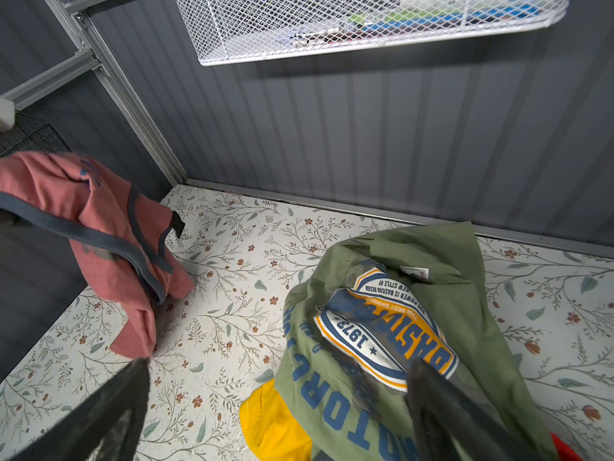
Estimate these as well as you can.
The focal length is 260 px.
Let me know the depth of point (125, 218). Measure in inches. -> I'd estimate 13.1 in.
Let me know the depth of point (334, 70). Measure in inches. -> I'd estimate 16.8 in.
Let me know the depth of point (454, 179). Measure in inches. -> I'd estimate 19.5 in.
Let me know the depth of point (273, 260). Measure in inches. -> I'd estimate 22.1 in.
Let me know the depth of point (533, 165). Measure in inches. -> I'd estimate 16.9 in.
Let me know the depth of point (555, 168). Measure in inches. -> I'd estimate 16.7 in.
